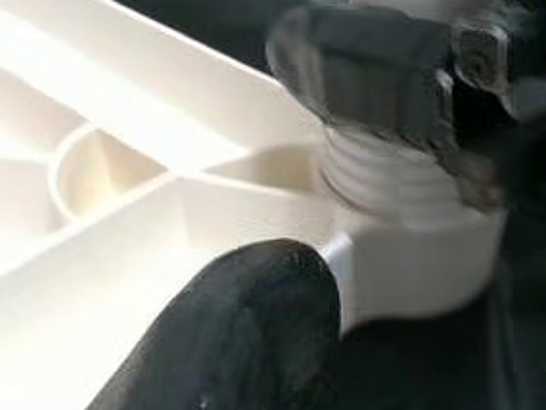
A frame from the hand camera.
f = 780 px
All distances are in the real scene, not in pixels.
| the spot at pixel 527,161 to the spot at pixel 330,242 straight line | 2.5 in |
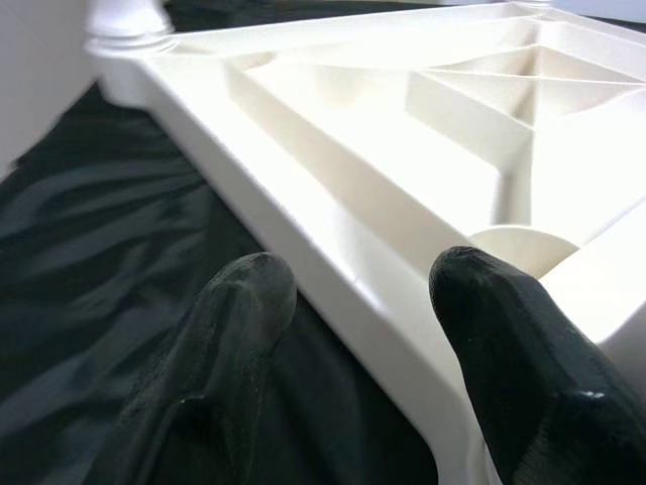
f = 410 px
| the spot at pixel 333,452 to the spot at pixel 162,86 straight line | 8.1 in |
